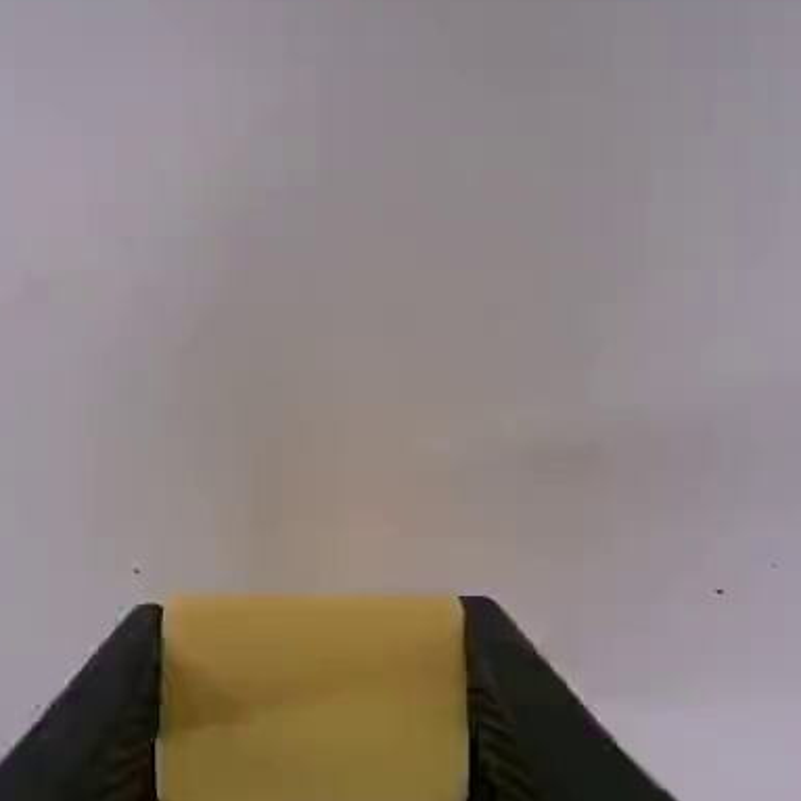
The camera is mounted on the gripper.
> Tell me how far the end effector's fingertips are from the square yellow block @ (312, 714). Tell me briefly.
The straight-line distance between the gripper tips and the square yellow block @ (312, 714) is 12 mm.
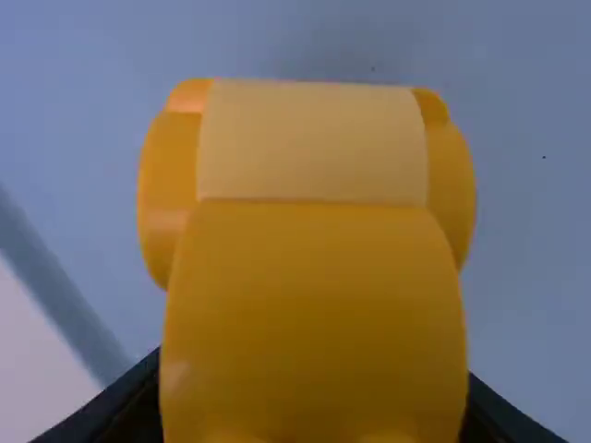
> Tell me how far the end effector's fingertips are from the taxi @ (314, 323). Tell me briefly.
The straight-line distance between the gripper tips and the taxi @ (314, 323) is 44 mm.
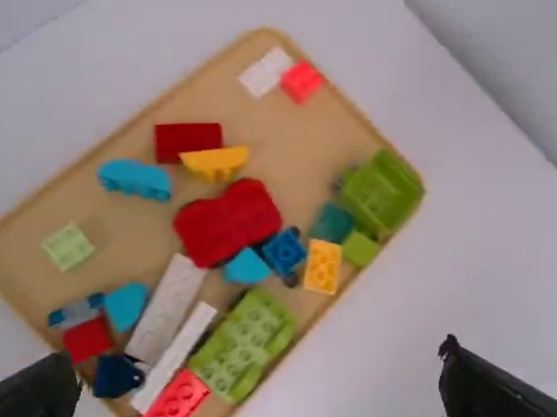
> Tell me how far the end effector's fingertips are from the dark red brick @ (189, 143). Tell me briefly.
The straight-line distance between the gripper tips and the dark red brick @ (189, 143) is 292 mm.
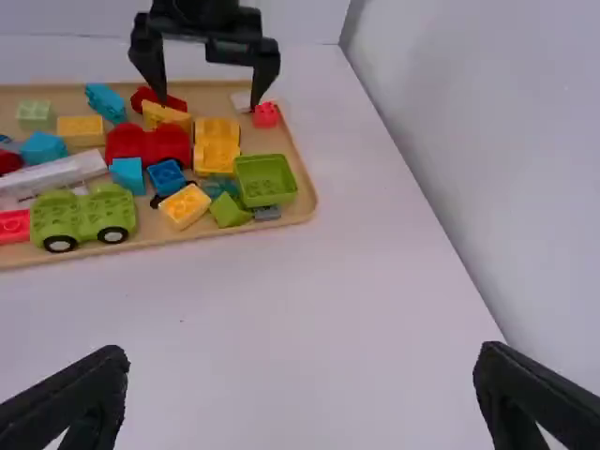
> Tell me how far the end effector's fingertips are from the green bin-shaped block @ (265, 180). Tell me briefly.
The straight-line distance between the gripper tips and the green bin-shaped block @ (265, 180) is 359 mm.
